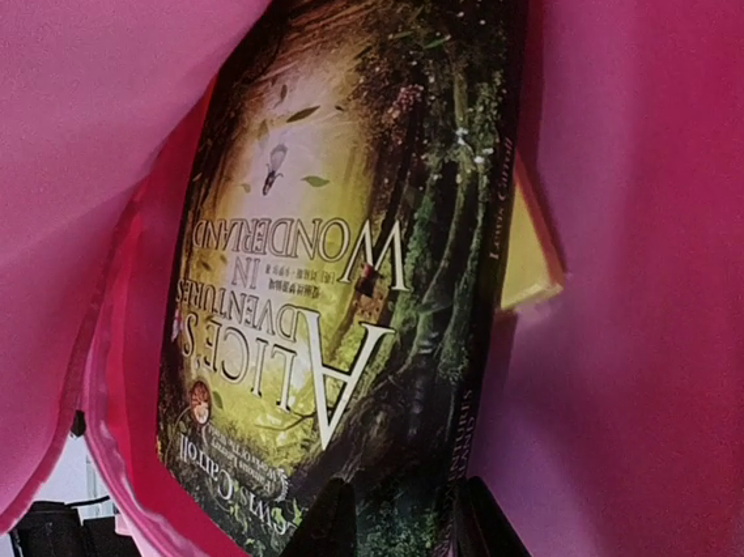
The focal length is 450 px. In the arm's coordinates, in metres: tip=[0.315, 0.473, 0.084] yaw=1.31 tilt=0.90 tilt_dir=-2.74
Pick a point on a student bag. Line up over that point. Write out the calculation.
Student bag: at (680, 280)
Going straight down, the gripper lands at: (418, 492)
Offset right in the picture: about 0.055 m
Offset up in the picture: about 0.046 m
Picture right, in the arm's axes = (cos(yaw), sin(yaw)) = (cos(1.31), sin(1.31)) = (0.258, 0.966)
Picture up, in the arm's axes = (-sin(yaw), cos(yaw)) = (-0.966, 0.258)
Move = offset right * picture right + offset up * picture up = 0.055 * (0.258, 0.966) + 0.046 * (-0.966, 0.258) = (-0.030, 0.065) m
Target = tip + move = (0.315, 0.473) + (-0.030, 0.065) = (0.285, 0.538) m
Length of the move = sqrt((-0.030)^2 + 0.065^2) = 0.072 m
Lined up before the move (within 0.02 m)? 0.072 >= 0.02, so no
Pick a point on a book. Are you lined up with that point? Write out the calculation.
Book: at (352, 239)
Going straight down, the gripper lands at: (418, 492)
Offset right in the picture: about -0.014 m
Offset up in the picture: about 0.059 m
Picture right, in the arm's axes = (cos(yaw), sin(yaw)) = (cos(1.31), sin(1.31)) = (0.258, 0.966)
Picture up, in the arm's axes = (-sin(yaw), cos(yaw)) = (-0.966, 0.258)
Move = offset right * picture right + offset up * picture up = -0.014 * (0.258, 0.966) + 0.059 * (-0.966, 0.258) = (-0.061, 0.002) m
Target = tip + move = (0.315, 0.473) + (-0.061, 0.002) = (0.254, 0.475) m
Length of the move = sqrt((-0.061)^2 + 0.002^2) = 0.061 m
Lined up (within 0.02 m)? 0.061 >= 0.02, so no
